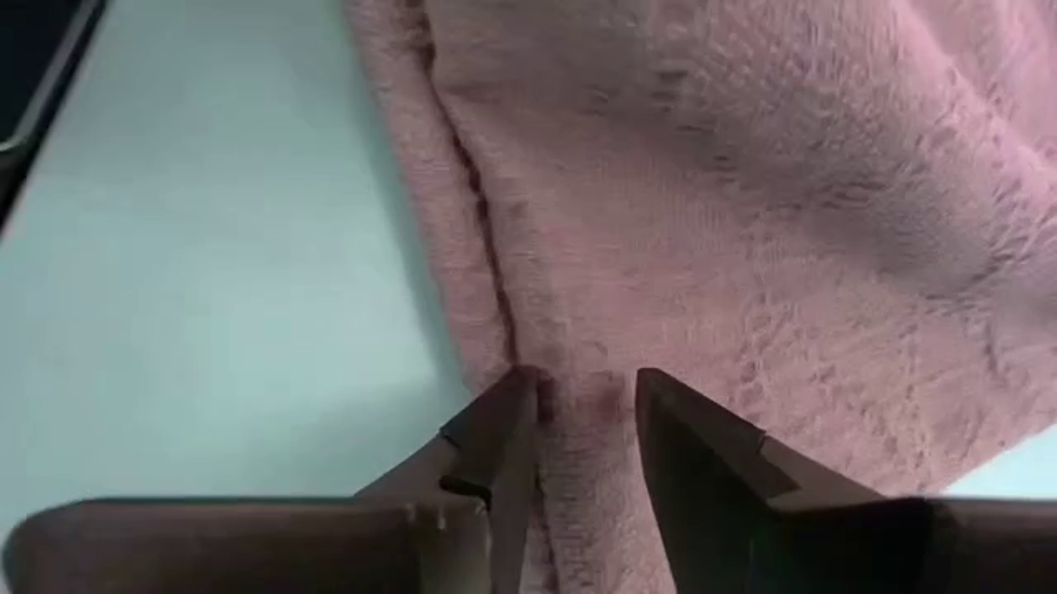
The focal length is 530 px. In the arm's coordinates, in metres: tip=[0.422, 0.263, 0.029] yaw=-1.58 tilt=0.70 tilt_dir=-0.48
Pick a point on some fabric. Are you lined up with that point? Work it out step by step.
Fabric: at (744, 215)
Where the gripper would land if lowered straight down: (577, 389)
Offset right in the image ≈ 0.043 m
Offset up in the image ≈ 0.043 m
Image right, in the arm's axes = (cos(yaw), sin(yaw)) = (cos(-1.58), sin(-1.58)) = (-0.009, -1.000)
Image up, in the arm's axes = (-sin(yaw), cos(yaw)) = (1.000, -0.009)
Move = offset right × image right + offset up × image up = 0.043 × (-0.009, -1.000) + 0.043 × (1.000, -0.009) = (0.043, -0.043) m
Goal = tip + move = (0.422, 0.263) + (0.043, -0.043) = (0.465, 0.220) m
Length of the move = √(0.043² + (-0.043)²) = 0.061 m
Lined up (within 0.02 m)? 0.061 ≥ 0.02, so no
